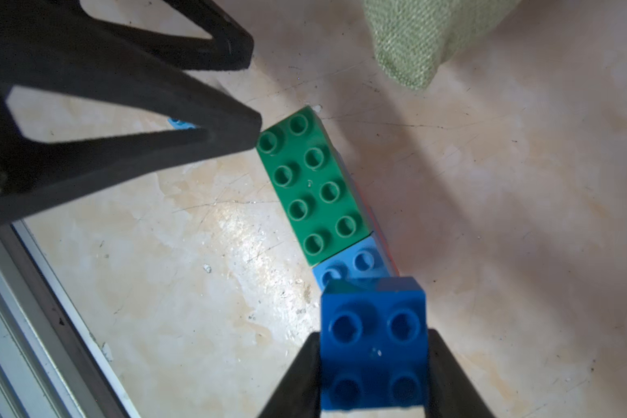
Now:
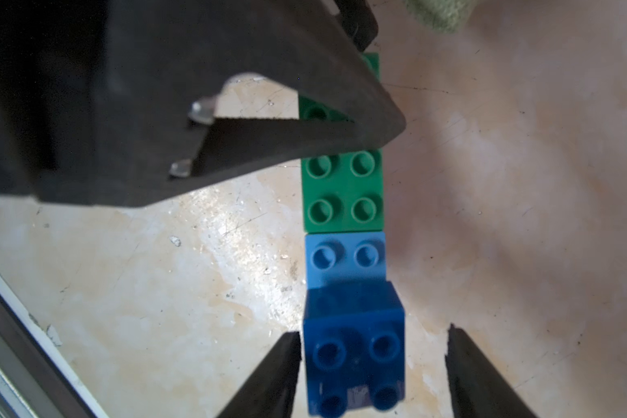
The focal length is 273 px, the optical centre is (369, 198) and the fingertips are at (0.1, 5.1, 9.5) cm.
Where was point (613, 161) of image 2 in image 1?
[612, 183]
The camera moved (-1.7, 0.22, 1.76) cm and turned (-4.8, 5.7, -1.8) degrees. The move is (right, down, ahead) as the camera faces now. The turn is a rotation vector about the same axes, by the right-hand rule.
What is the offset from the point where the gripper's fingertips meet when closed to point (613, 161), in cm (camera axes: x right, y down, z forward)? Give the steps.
In image 1: (612, 183)
Lens distortion: small
With the camera's turn undone = (612, 183) rotated by (4.8, -5.7, 1.8) degrees = (569, 169)
Parallax in x = 569 − 613 = -44 px
Pixels from centre = 569 − 369 = 200 px
Depth = (focal length × move right − pixels from centre × move ahead) ÷ parallax = (273 × (-1.7) − 200 × 1.76) ÷ (-44) = (-464.1 − 352) ÷ (-44) = -816.1 ÷ (-44) = 18.5 cm
Right of the camera ≈ 16.6 cm
Down from the camera ≈ -2.3 cm
Offset = (right, down, depth) − fingertips = (16.6, -2.3, 18.5) − (0.1, 5.1, 9.5) = (16.5, -7.4, 9.0) cm
Between the fingers? no
